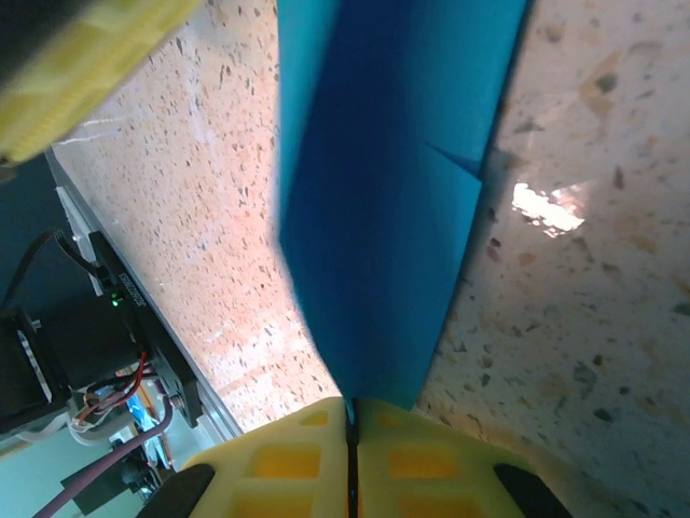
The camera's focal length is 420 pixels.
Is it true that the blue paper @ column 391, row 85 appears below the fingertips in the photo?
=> no
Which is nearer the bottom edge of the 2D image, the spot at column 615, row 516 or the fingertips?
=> the spot at column 615, row 516
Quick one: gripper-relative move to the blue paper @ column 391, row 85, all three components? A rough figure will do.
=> right: 1 cm / up: 7 cm / back: 0 cm
